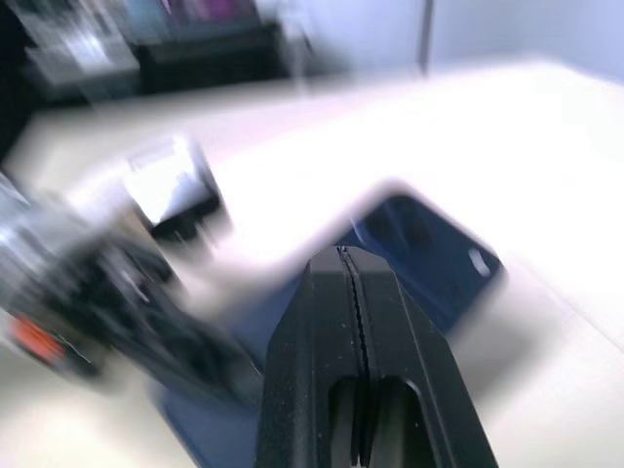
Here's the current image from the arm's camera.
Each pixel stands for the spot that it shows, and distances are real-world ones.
distance the point at (152,276) to the point at (113,286) - 15 mm
camera-nearest of the point at (312,305) and the point at (113,286) - the point at (312,305)
the point at (287,343) z distance from camera - 63 mm
depth of the point at (152,276) - 152 mm
less depth (the point at (554,396) vs the point at (347,292)) - the point at (347,292)
distance camera to the point at (140,204) - 160 mm
